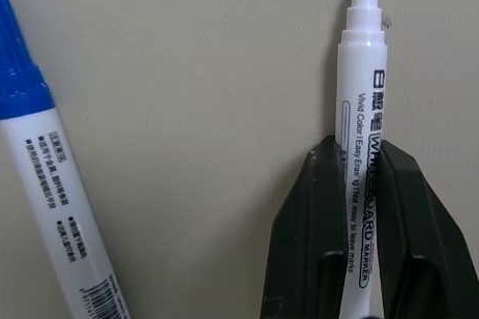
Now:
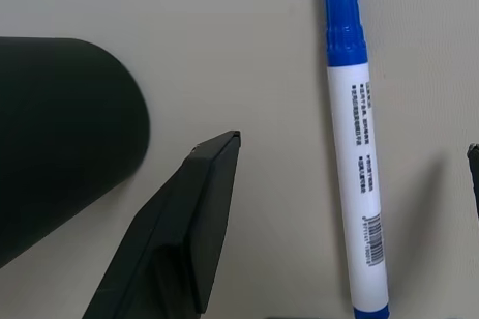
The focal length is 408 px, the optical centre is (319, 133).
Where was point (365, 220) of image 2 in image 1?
[84, 292]
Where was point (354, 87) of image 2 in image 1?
[29, 142]
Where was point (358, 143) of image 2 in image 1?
[51, 206]
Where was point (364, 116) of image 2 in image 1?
[54, 173]
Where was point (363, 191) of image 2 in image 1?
[73, 259]
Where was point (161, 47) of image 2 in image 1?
out of view
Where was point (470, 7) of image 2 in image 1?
[163, 36]
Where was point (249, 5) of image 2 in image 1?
out of view
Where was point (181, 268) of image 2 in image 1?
on the gripper
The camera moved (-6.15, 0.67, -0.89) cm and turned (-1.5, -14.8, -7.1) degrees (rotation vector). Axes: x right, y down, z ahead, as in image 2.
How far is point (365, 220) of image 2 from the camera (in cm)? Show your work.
Same point in image 1: (84, 292)
Lens distortion: small
With the camera's turn undone = (84, 292) rotated by (1.5, 14.8, 7.1) degrees = (195, 243)
Disparity in x = 195 - 365 = -170 px
Pixels from centre = 195 - 319 = -124 px
Depth = (focal length * move right - pixels from centre * move ahead) / disparity = (408 * (-6.15) - (-124) * (-0.89)) / (-170) = (-2509.2 - 110.36) / (-170) = -2619.56 / (-170) = 15.4 cm
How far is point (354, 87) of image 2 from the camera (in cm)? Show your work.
Same point in image 1: (29, 142)
Lens distortion: small
With the camera's turn undone = (29, 142) rotated by (1.5, 14.8, 7.1) degrees = (167, 106)
Disparity in x = 167 - 354 = -187 px
Pixels from centre = 167 - 319 = -152 px
Depth = (focal length * move right - pixels from centre * move ahead) / disparity = (408 * (-6.15) - (-152) * (-0.89)) / (-187) = (-2509.2 - 135.28) / (-187) = -2644.48 / (-187) = 14.1 cm
